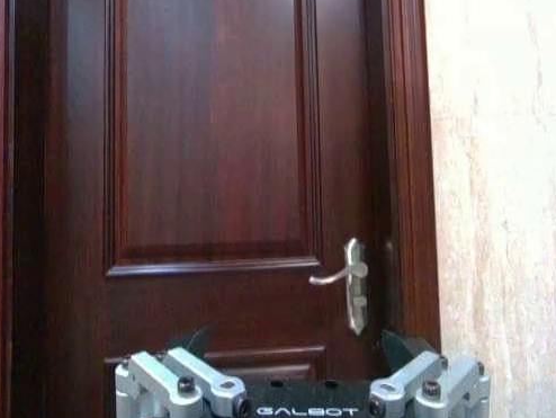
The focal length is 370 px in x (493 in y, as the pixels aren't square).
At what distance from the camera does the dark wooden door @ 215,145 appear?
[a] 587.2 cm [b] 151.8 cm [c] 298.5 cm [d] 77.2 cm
d

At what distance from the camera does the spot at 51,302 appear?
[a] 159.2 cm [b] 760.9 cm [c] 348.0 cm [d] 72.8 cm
d

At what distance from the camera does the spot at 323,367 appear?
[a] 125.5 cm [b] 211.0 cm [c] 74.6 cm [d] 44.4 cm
c

